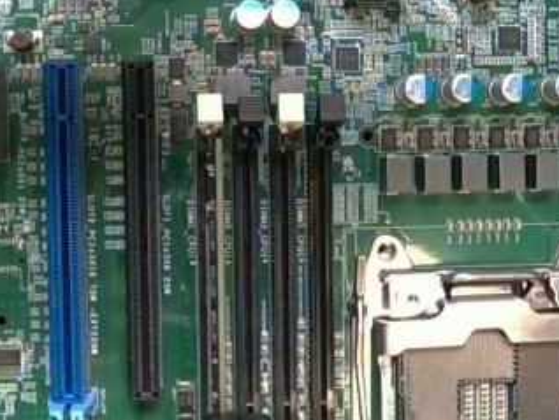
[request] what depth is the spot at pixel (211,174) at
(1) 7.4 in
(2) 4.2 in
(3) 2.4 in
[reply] 1
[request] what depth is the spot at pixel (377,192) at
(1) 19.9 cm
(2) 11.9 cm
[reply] 1
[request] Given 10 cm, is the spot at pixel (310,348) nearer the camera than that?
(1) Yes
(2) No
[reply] 2
